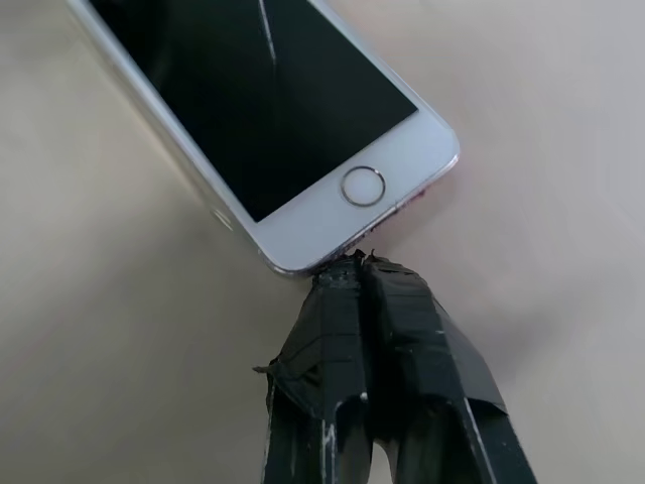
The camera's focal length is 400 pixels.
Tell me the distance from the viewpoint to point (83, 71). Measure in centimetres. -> 11.0 centimetres.
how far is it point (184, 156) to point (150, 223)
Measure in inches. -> 0.8 inches.
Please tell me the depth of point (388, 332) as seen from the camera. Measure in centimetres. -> 6.4 centimetres.
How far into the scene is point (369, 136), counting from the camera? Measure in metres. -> 0.098 metres.
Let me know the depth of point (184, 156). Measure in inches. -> 3.9 inches.
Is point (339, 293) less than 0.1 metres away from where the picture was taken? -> Yes.
